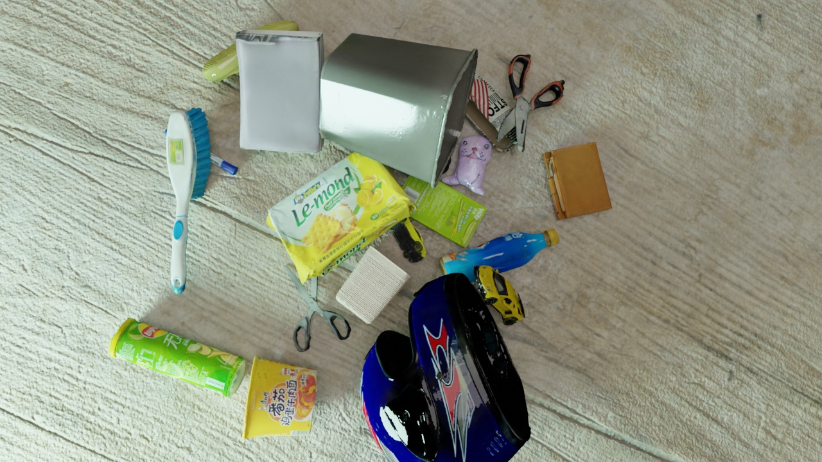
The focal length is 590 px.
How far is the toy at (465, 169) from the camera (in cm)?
108.4
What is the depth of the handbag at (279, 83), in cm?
101.1
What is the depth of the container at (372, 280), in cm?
103.4
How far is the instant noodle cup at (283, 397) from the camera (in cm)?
99.4
